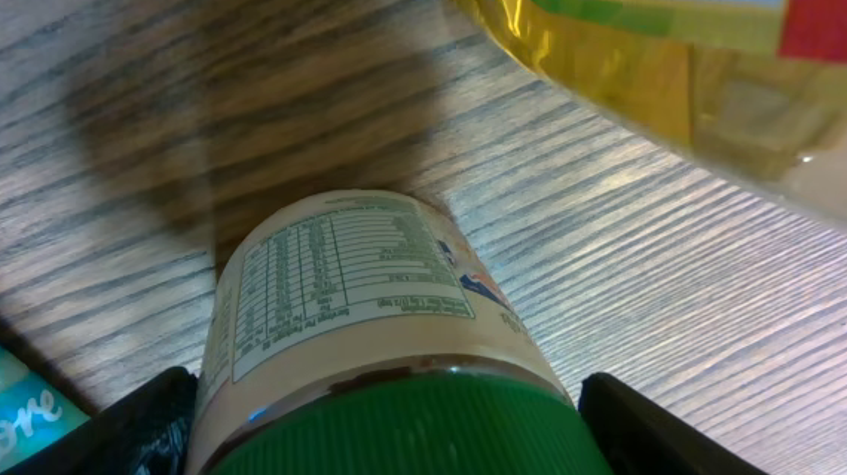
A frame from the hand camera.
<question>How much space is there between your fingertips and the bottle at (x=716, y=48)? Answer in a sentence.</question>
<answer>Measured from the fingertips, the bottle at (x=716, y=48) is 7.8 cm away.</answer>
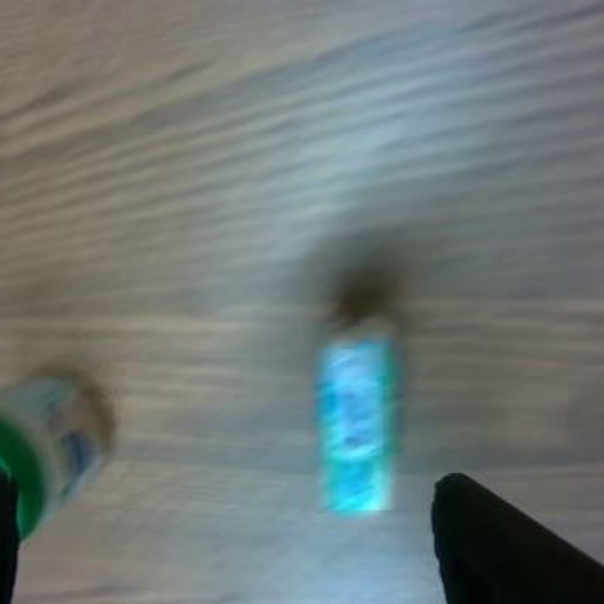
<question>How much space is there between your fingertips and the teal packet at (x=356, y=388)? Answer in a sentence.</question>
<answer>Measured from the fingertips, the teal packet at (x=356, y=388) is 12.2 cm away.</answer>
